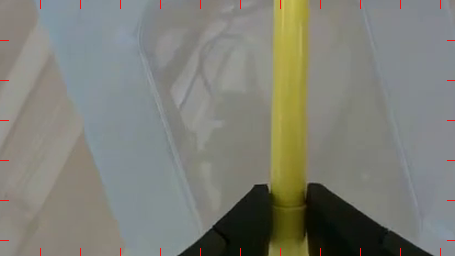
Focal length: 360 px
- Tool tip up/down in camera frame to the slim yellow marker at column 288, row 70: up
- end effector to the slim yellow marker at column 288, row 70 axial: 0.3 inches
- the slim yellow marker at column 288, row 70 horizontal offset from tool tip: 0.1 inches right
